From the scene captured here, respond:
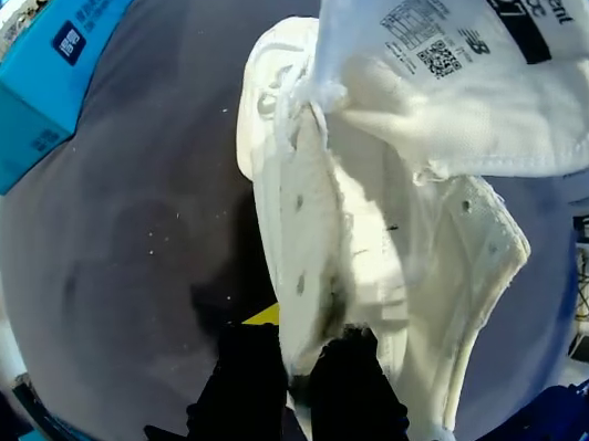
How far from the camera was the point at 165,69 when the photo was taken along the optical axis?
17.4cm

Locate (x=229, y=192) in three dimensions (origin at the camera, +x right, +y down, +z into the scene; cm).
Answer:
(-4.5, -1.9, 15.9)

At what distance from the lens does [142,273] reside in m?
0.150

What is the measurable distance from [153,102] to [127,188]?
84mm

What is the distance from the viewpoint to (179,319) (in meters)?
0.147

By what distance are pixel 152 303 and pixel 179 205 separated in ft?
0.262

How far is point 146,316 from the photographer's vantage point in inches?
5.75

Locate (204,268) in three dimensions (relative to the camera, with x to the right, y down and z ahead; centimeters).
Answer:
(-6.2, 3.3, 15.2)

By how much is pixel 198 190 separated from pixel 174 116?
7.5 cm

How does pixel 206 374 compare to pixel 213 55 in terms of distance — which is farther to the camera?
pixel 213 55

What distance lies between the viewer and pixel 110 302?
14.6 cm

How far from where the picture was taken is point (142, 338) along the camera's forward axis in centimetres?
14.3

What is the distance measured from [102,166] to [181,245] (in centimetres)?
12.0

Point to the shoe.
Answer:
(390,260)

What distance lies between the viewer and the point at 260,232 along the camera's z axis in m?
0.155

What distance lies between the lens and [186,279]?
0.495ft
